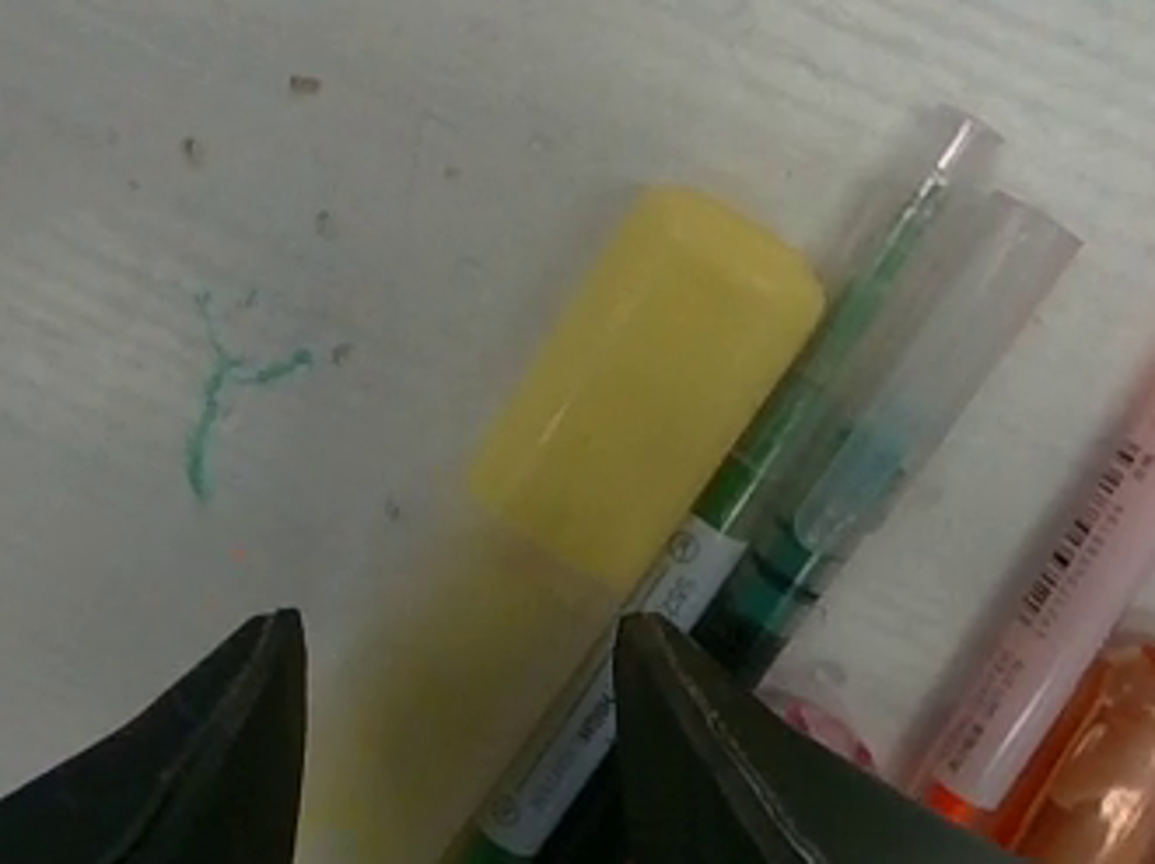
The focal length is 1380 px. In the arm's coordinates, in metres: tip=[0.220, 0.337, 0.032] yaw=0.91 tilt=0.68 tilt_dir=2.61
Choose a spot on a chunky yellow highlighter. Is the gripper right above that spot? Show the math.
Chunky yellow highlighter: at (677, 330)
Going straight down, the gripper lands at: (475, 542)
Offset right in the picture ≈ 0.023 m
Offset up in the picture ≈ 0.028 m
Picture right, in the arm's axes = (cos(yaw), sin(yaw)) = (cos(0.91), sin(0.91)) = (0.614, 0.790)
Picture up, in the arm's axes = (-sin(yaw), cos(yaw)) = (-0.790, 0.614)
Move = offset right × picture right + offset up × picture up = 0.023 × (0.614, 0.790) + 0.028 × (-0.790, 0.614) = (-0.008, 0.035) m
Target = tip + move = (0.220, 0.337) + (-0.008, 0.035) = (0.212, 0.372) m
Length of the move = √((-0.008)² + 0.035²) = 0.036 m
Lined up (within 0.02 m)? 0.036 ≥ 0.02, so no
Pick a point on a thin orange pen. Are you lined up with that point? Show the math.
Thin orange pen: at (1006, 732)
Going straight down, the gripper lands at: (475, 542)
Offset right in the picture ≈ 0.064 m
Offset up in the picture ≈ -0.022 m
Picture right, in the arm's axes = (cos(yaw), sin(yaw)) = (cos(0.91), sin(0.91)) = (0.614, 0.790)
Picture up, in the arm's axes = (-sin(yaw), cos(yaw)) = (-0.790, 0.614)
Move = offset right × picture right + offset up × picture up = 0.064 × (0.614, 0.790) + (-0.022) × (-0.790, 0.614) = (0.057, 0.037) m
Target = tip + move = (0.220, 0.337) + (0.057, 0.037) = (0.277, 0.374) m
Length of the move = √(0.057² + 0.037²) = 0.068 m
Lined up (within 0.02 m)? 0.068 ≥ 0.02, so no
